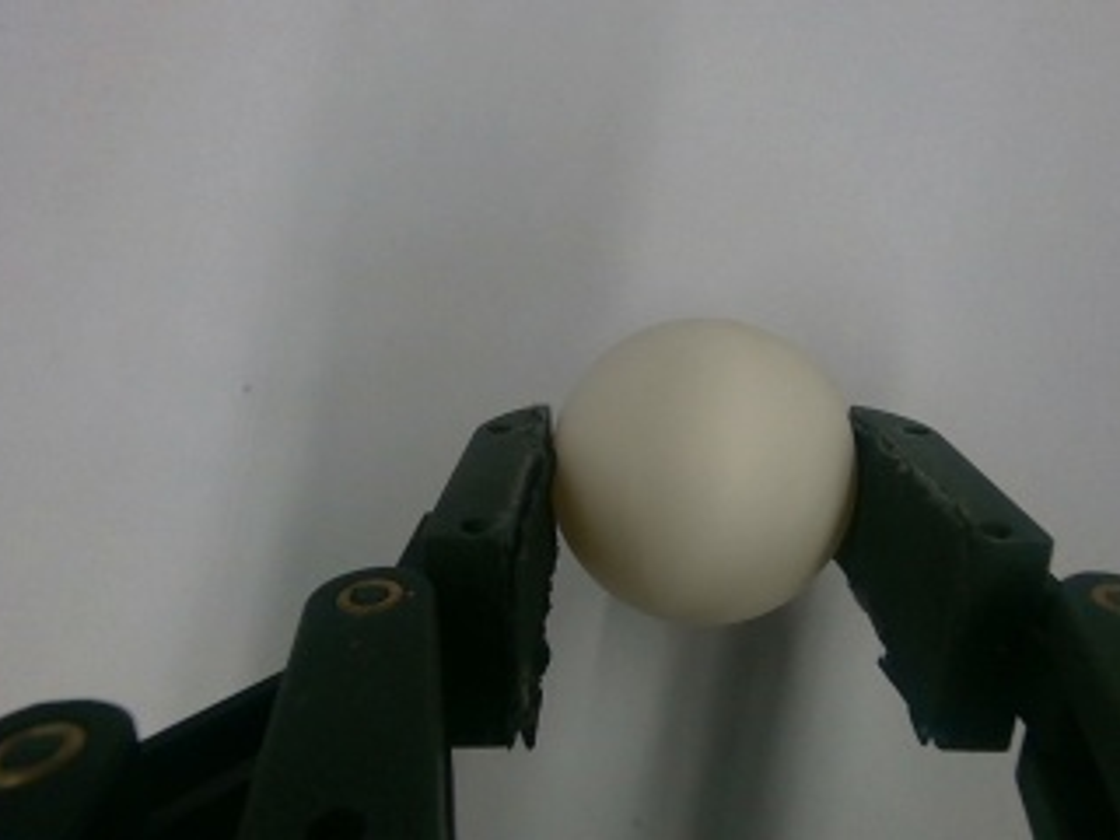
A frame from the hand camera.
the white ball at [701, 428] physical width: 33 millimetres
